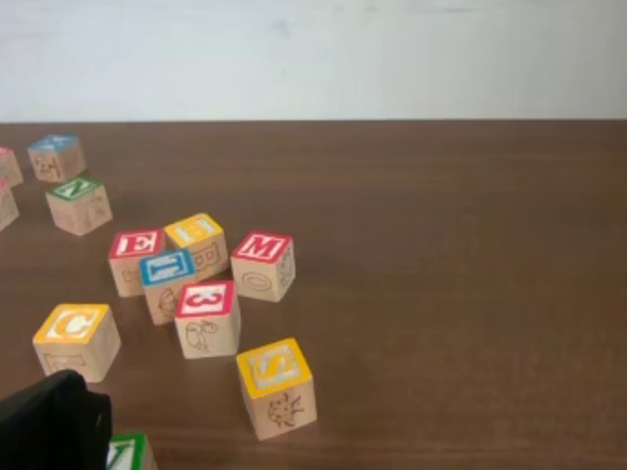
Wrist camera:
The yellow block at pixel [274, 368] — how wide is it in reality (inches)? Leave out the unit. 1.2
Do you know how wide the wooden block at pixel [263, 265] is (inches)? Leave out the unit. 1.5
Length of the straight line joining the yellow block at pixel [274, 368] and the wooden block at pixel [263, 265] (inches)? Leave out the unit. 3.6
Of the yellow block at pixel [274, 368] and the wooden block at pixel [263, 265], which is a longer way from the camera? wooden block
